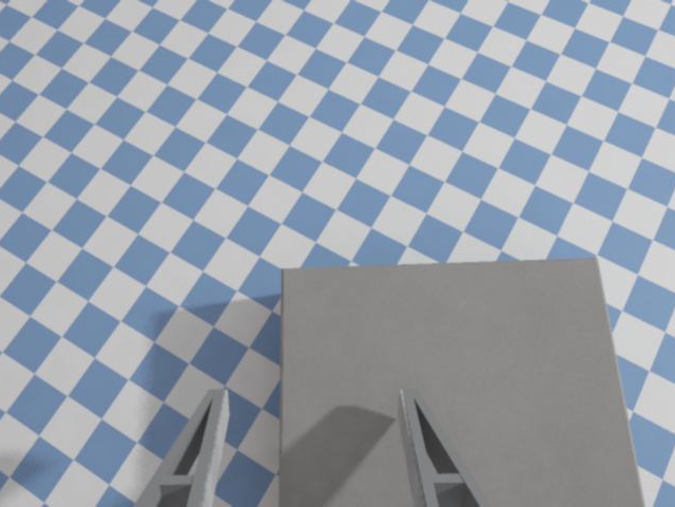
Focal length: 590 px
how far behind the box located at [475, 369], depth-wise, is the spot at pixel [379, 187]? around 4.2 cm
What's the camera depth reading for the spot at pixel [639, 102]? around 18.8 cm
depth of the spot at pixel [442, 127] around 18.8 cm
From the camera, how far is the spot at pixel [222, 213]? around 18.0 cm
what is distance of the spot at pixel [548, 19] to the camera around 20.1 cm
